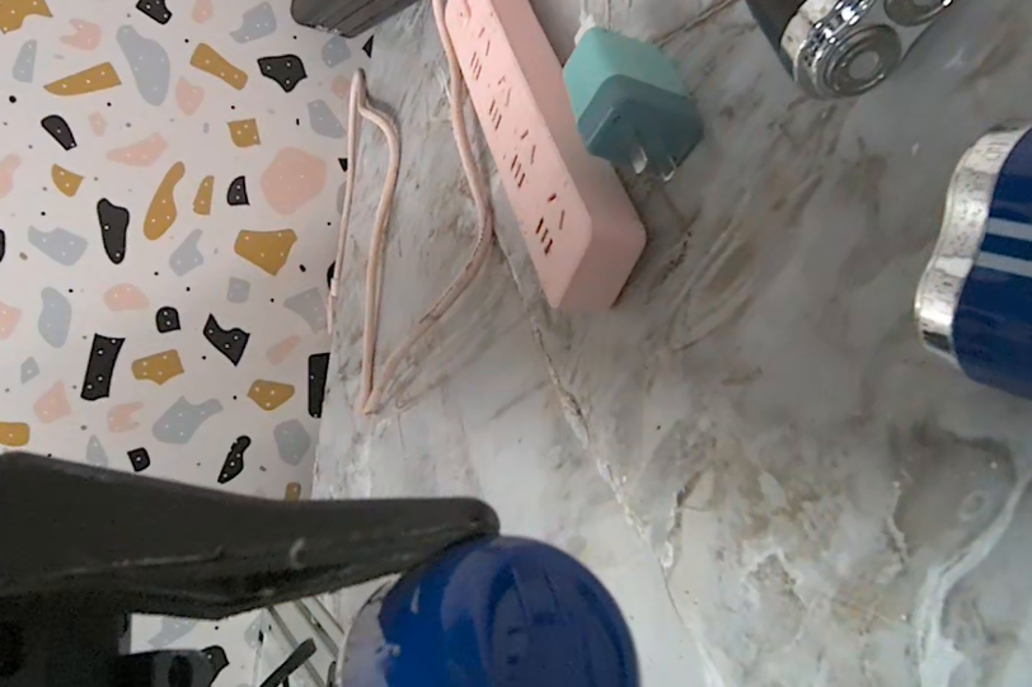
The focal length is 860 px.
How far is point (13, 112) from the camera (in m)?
0.695
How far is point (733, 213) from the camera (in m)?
0.301
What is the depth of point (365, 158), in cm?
69.4
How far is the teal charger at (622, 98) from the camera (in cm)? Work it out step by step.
True size ≈ 5.7 cm
Edge pixels: (565, 67), (698, 140)
Size in pixels = √((698 - 565)² + (140 - 67)²) = 152 px
Distance from the camera = focal length · true size / size in pixels = 860 · 5.7 / 152 = 32.2 cm
